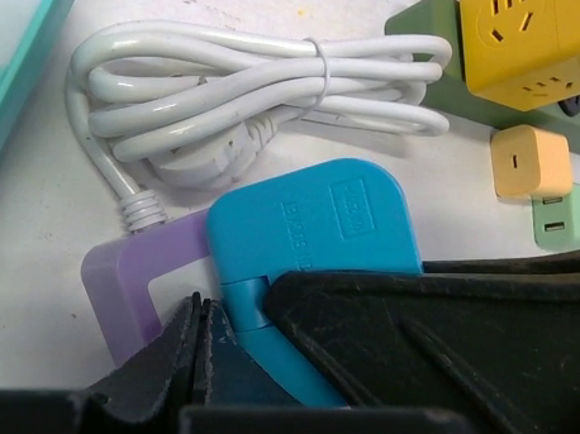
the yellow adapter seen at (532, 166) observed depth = 28.8 cm
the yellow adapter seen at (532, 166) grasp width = 4.7 cm
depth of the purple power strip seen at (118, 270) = 14.7 cm
